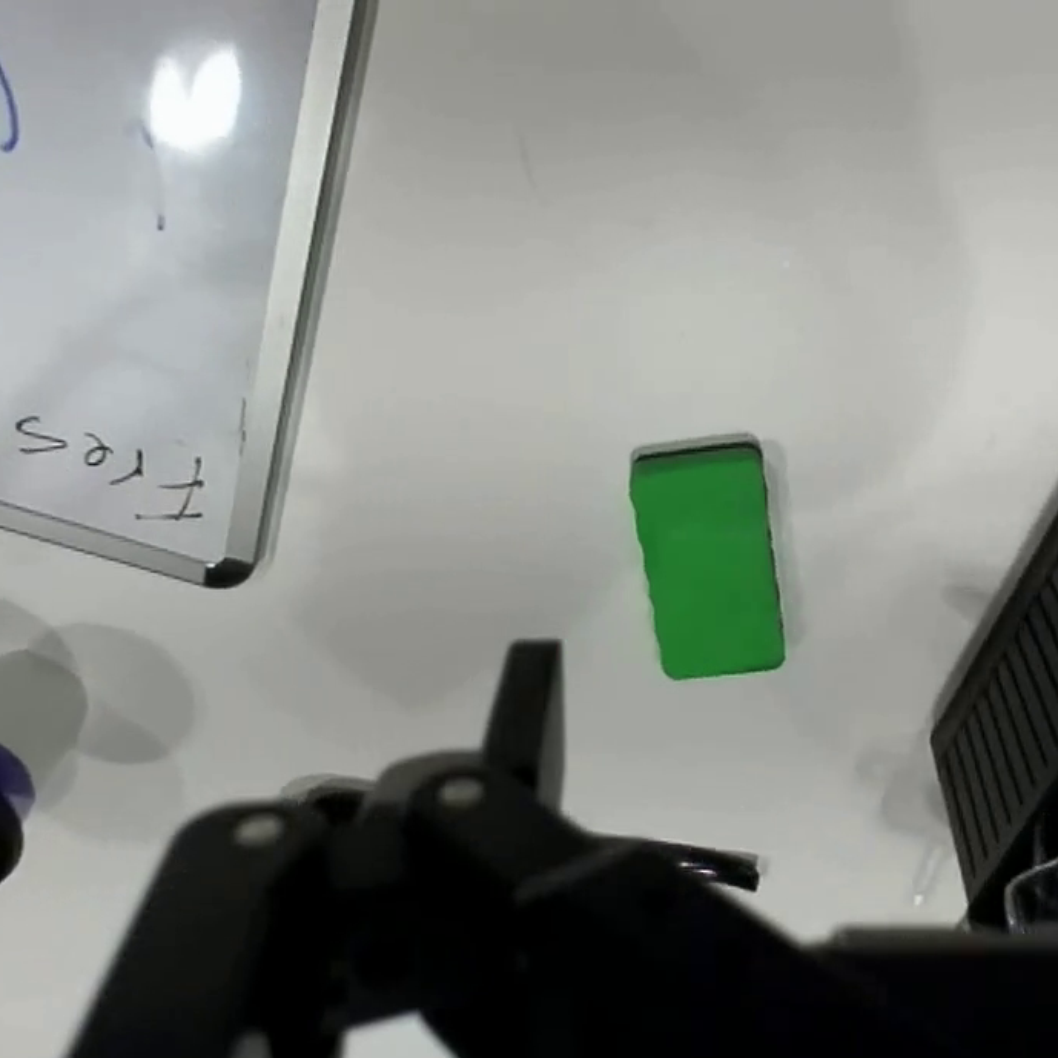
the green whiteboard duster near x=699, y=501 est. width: 5.4 centimetres
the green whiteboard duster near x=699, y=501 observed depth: 46.0 centimetres
